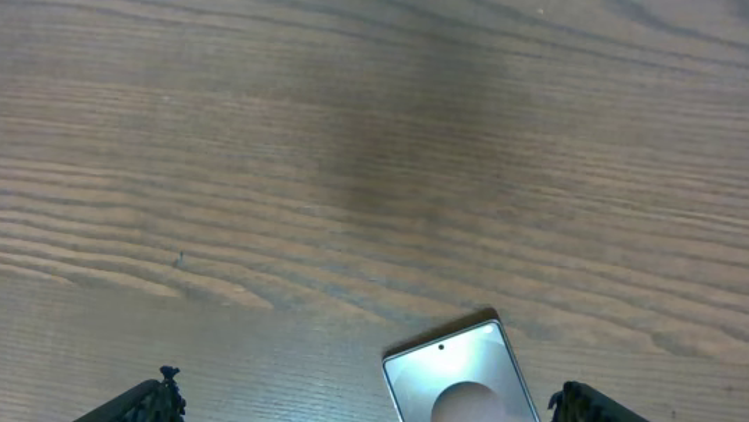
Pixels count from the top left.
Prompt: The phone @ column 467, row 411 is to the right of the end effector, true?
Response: Yes

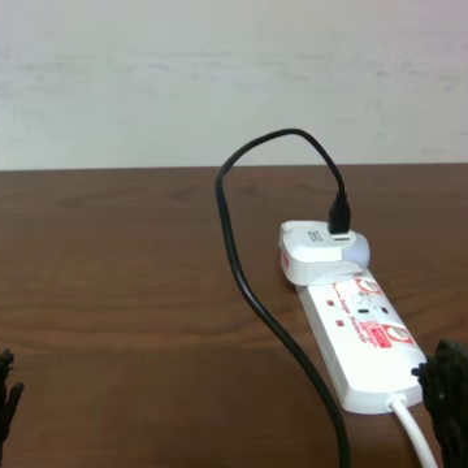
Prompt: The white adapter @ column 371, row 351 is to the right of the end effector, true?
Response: Yes

